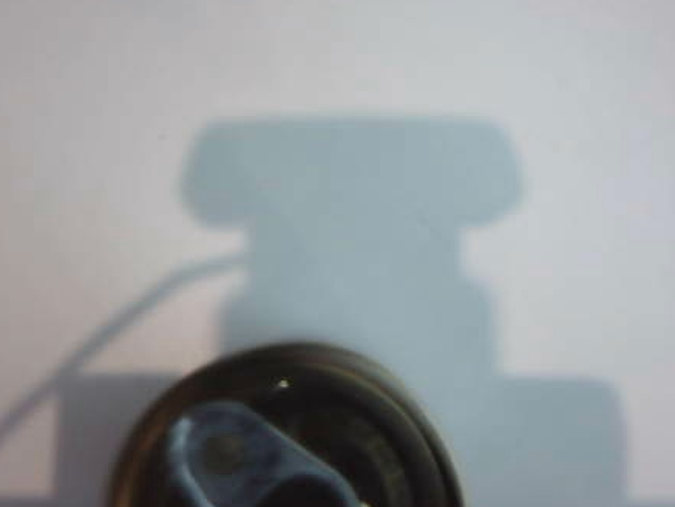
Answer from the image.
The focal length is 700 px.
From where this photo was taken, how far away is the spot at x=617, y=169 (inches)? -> 7.1 in.
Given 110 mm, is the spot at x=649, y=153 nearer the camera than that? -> No.
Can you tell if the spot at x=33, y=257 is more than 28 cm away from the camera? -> No.
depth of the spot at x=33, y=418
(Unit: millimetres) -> 179 mm.
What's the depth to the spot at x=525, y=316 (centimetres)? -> 17.8 cm.
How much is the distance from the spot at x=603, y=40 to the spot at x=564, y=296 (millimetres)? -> 67 mm.
